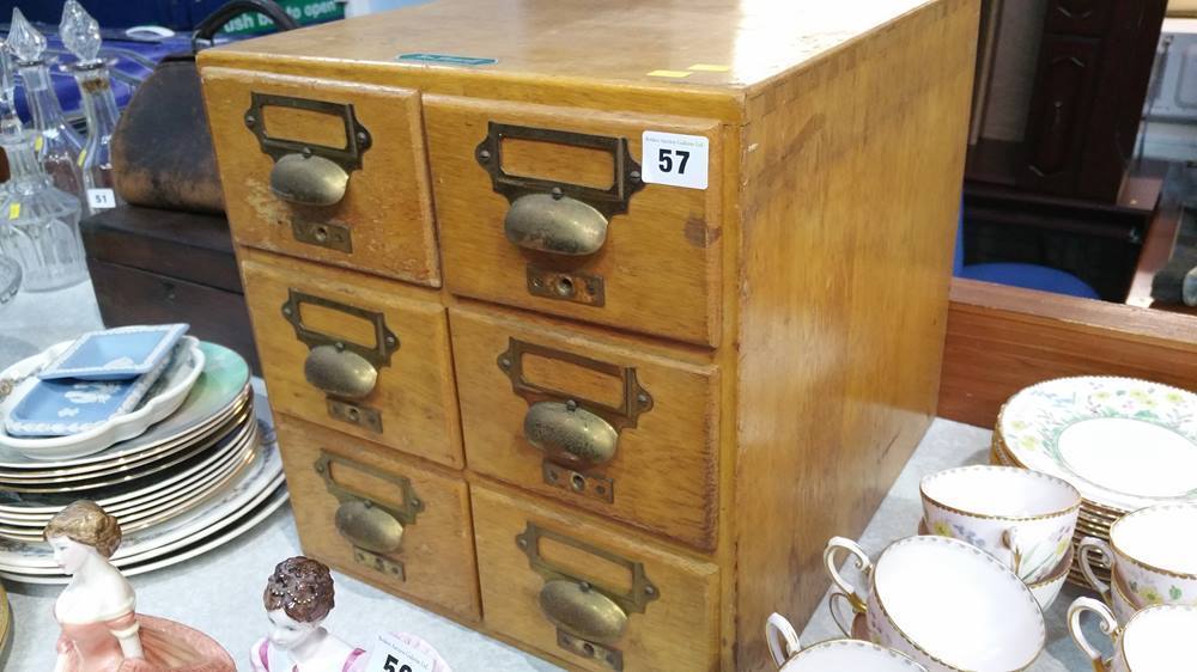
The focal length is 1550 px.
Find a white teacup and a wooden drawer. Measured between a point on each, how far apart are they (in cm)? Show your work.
White teacup: pixel (943, 605), depth ≈ 79.1 cm
Wooden drawer: pixel (575, 223), depth ≈ 67.8 cm
Offset across the image ≈ 26.5 cm
Depth offset = 79.1 - 67.8 = 11.3 cm
Total distance = √(offset across the image² + depth offset²) = √(26.5² + 11.3²) = 28.8 cm
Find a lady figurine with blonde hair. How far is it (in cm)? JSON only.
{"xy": [113, 609], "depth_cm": 71.2}
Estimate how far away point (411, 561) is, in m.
0.855
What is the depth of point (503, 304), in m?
0.739
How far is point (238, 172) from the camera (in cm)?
79.7
